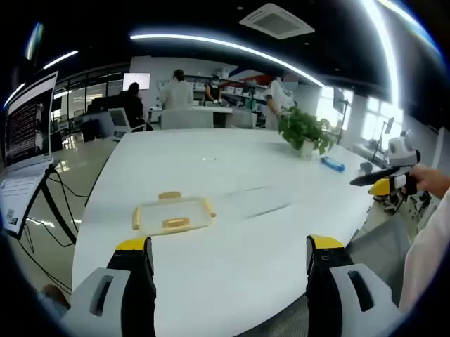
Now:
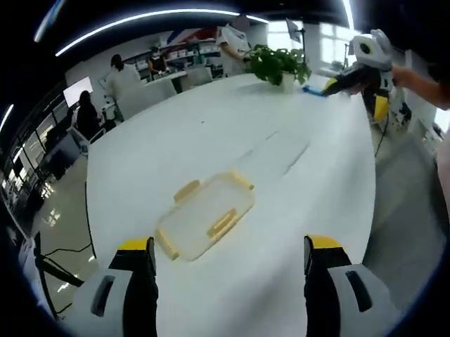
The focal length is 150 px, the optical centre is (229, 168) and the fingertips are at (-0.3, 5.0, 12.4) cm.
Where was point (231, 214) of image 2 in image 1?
[184, 220]
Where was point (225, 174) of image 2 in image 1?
[202, 199]
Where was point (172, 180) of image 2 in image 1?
[166, 186]
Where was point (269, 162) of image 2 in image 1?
[241, 205]
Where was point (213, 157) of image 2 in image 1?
[203, 185]
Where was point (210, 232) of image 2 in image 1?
[164, 224]
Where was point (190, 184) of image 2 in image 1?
[173, 192]
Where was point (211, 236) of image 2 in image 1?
[164, 226]
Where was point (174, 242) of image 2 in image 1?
[142, 220]
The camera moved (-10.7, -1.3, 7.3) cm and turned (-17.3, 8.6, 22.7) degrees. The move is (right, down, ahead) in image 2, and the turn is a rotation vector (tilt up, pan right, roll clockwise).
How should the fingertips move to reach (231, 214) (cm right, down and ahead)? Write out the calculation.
In image 1: (184, 220)
Lens distortion: small
Without the rotation = (184, 220) rotated by (17.3, -8.6, -22.7) degrees = (178, 192)
Parallax in x = 178 - 231 = -53 px
Pixels from centre = 178 - 229 = -51 px
Depth = (focal length * move right - pixels from centre * move ahead) / parallax = (150 * (-10.7) - (-51) * 7.3) / (-53) = (-1605 - (-372.3)) / (-53) = -1232.7 / (-53) = 23.3 cm
Right of the camera ≈ 0.4 cm
Down from the camera ≈ 7.4 cm
Offset = (right, down, depth) - fingertips = (0.4, 7.4, 23.3) - (-0.3, 5.0, 12.4) = (0.7, 2.4, 10.9) cm
Would closing now pinch that exact spot? no
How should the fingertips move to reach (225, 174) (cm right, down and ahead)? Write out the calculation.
In image 1: (202, 199)
Lens distortion: small
Without the rotation = (202, 199) rotated by (17.3, -8.6, -22.7) degrees = (185, 167)
Parallax in x = 185 - 225 = -40 px
Pixels from centre = 185 - 229 = -44 px
Depth = (focal length * move right - pixels from centre * move ahead) / parallax = (150 * (-10.7) - (-44) * 7.3) / (-40) = (-1605 - (-321.2)) / (-40) = -1283.8 / (-40) = 32.1 cm
Right of the camera = (x - centre x) * depth / focal length = (225 - 229) * 32.1 / 150 = -0.9 cm
Down from the camera = (y - centre y) * depth / focal length = (174 - 168) * 32.1 / 150 = 1.3 cm
Offset = (right, down, depth) - fingertips = (-0.9, 1.3, 32.1) - (-0.3, 5.0, 12.4) = (-0.6, -3.7, 19.7) cm
Would closing now pinch that exact spot? no
